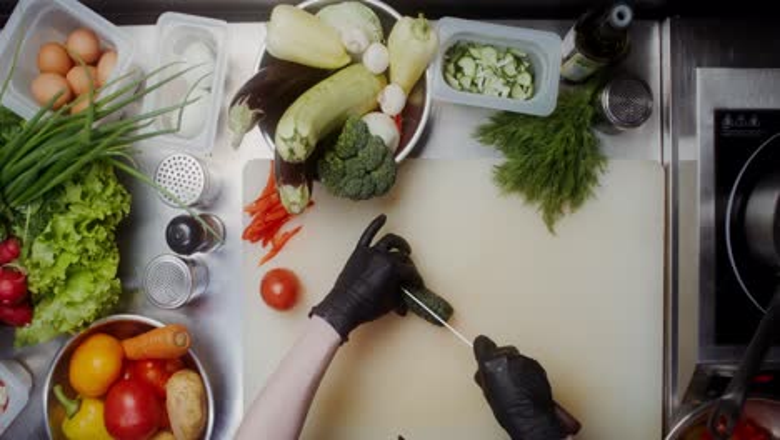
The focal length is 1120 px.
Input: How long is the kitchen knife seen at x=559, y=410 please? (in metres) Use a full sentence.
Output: Physically, the kitchen knife seen at x=559, y=410 is about 0.30 metres in length.
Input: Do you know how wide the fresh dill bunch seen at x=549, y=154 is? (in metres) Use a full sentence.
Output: Edge to edge, the fresh dill bunch seen at x=549, y=154 spans 0.17 metres.
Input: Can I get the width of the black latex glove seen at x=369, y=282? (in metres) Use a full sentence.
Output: The black latex glove seen at x=369, y=282 has a width of 0.10 metres.
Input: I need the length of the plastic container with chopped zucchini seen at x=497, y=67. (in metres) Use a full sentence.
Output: In the real world, the longest dimension of the plastic container with chopped zucchini seen at x=497, y=67 is about 0.16 metres.
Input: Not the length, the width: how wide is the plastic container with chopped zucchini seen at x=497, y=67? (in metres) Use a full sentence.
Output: The width across the plastic container with chopped zucchini seen at x=497, y=67 works out to 0.11 metres.
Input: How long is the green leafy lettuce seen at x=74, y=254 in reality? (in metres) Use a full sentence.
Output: The maximum extent of the green leafy lettuce seen at x=74, y=254 is roughly 0.24 metres.
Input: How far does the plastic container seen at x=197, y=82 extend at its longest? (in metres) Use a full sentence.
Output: The real-world length of the plastic container seen at x=197, y=82 comes to approximately 0.19 metres.
